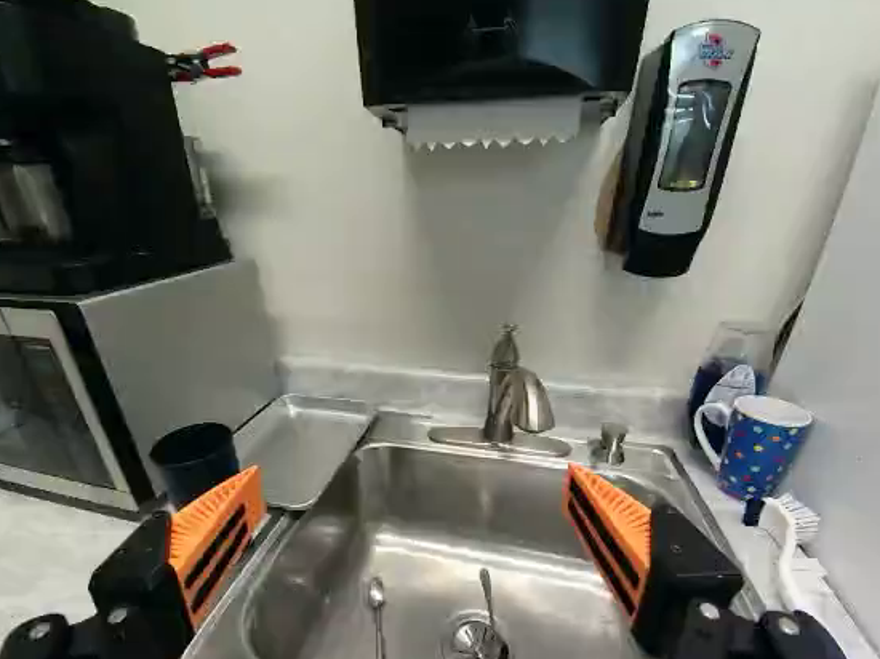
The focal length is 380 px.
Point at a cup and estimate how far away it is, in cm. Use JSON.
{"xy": [767, 427], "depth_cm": 50.3}
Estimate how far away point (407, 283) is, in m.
0.736
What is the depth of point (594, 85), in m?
0.386
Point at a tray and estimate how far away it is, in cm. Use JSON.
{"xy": [301, 437], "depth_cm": 74.3}
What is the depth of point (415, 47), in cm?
39.3
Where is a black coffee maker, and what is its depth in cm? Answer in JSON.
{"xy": [63, 168], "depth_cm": 50.1}
